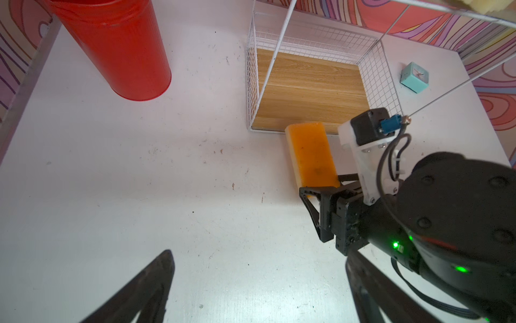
<question>In the image, which direction should the red cup be nudged to increase its distance from the orange sponge, right or left?
1. left
2. right</question>
<answer>1. left</answer>
<question>Should I advise someone starting from the orange sponge to search to the left in the image for the red cup?
1. no
2. yes</question>
<answer>2. yes</answer>
